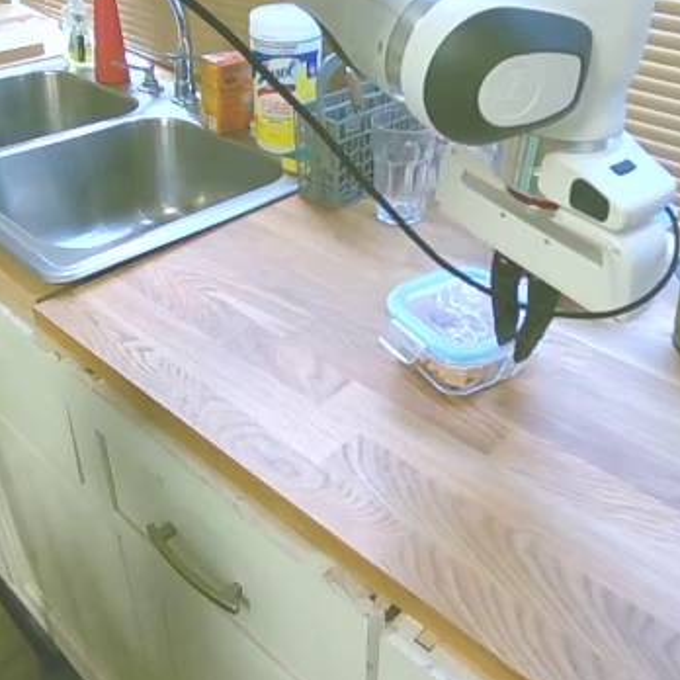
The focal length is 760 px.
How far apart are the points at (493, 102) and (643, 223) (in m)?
0.150
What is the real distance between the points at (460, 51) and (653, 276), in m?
0.216
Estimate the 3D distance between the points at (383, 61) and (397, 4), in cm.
3.4
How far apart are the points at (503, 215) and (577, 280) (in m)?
0.079
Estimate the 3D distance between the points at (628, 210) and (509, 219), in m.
0.119
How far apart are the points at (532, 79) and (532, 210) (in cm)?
15.4
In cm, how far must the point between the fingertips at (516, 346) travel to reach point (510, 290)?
6.2
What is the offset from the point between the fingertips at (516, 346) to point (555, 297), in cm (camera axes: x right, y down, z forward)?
2.0, -4.5, -4.9
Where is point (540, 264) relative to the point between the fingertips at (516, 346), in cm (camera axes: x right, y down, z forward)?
-0.1, -7.2, -8.2
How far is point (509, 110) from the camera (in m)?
0.441
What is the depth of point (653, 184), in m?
0.499
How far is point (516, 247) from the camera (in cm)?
59.2
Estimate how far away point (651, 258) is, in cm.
50.7
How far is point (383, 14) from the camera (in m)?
0.470
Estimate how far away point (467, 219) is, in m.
0.630
